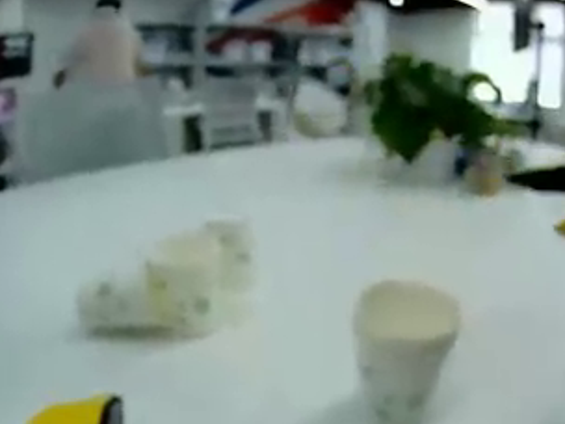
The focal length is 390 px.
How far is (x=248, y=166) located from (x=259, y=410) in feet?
2.777

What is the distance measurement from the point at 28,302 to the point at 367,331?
0.423 metres

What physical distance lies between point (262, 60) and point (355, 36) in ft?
5.797

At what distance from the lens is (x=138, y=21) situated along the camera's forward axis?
463.7 centimetres

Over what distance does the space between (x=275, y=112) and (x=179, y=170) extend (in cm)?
214.2

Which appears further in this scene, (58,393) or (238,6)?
(238,6)

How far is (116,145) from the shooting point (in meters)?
1.121

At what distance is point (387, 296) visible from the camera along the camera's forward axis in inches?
10.17

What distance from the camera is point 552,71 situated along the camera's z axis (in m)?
4.426

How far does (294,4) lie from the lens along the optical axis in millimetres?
5639

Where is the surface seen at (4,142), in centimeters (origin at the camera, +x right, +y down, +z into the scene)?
(-207.4, -52.7, 236.1)

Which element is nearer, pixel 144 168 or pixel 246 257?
pixel 246 257

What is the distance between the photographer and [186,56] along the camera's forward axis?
16.417ft

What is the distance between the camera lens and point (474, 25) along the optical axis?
5259 mm

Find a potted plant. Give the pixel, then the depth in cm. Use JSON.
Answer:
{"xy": [426, 110], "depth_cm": 78.9}

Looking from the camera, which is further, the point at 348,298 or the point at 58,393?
the point at 348,298

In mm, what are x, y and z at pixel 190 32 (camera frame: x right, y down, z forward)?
(-1322, -2445, 4953)

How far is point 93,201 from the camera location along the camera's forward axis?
79.7 centimetres
